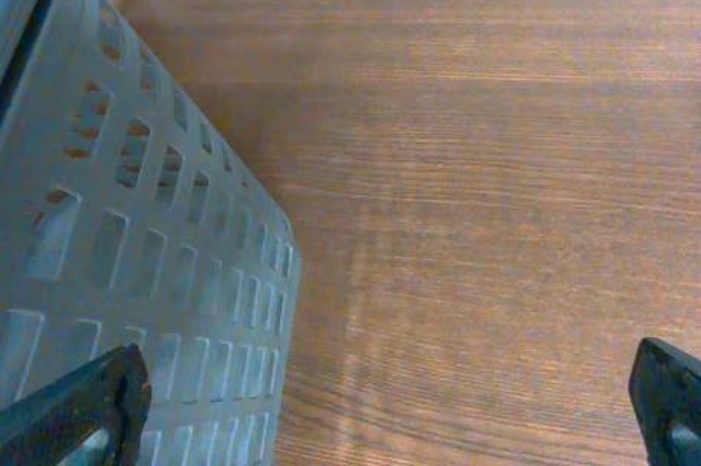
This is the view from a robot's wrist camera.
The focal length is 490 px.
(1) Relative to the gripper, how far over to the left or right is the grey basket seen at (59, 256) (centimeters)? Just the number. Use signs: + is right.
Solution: -10
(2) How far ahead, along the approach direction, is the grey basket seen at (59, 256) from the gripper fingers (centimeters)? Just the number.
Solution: 5
